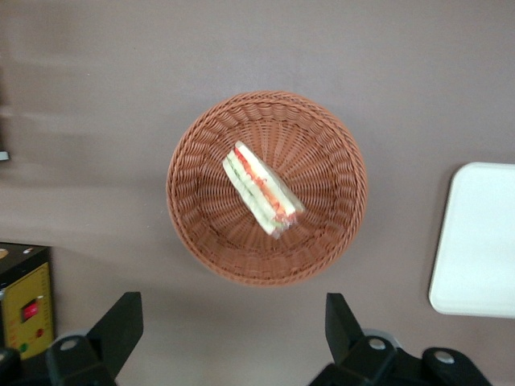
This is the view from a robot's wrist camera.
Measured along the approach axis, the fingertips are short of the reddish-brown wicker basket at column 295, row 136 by 33.4 centimeters.
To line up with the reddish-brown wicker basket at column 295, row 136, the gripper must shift right.
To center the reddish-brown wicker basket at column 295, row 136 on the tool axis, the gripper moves 6.9 centimeters to the right and 9.2 centimeters up.
